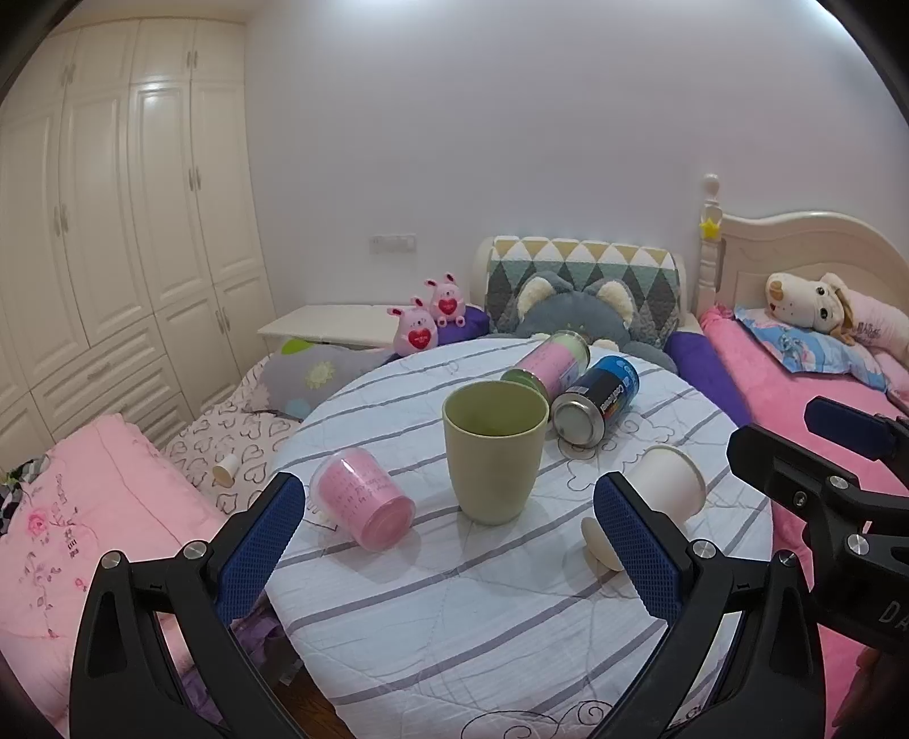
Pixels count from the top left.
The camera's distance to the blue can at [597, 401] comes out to 32.2 cm.
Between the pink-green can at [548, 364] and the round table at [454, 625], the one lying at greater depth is the pink-green can.
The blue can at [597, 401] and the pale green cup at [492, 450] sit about 15.3 cm from each other.
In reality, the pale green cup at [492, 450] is 7.0 cm wide.
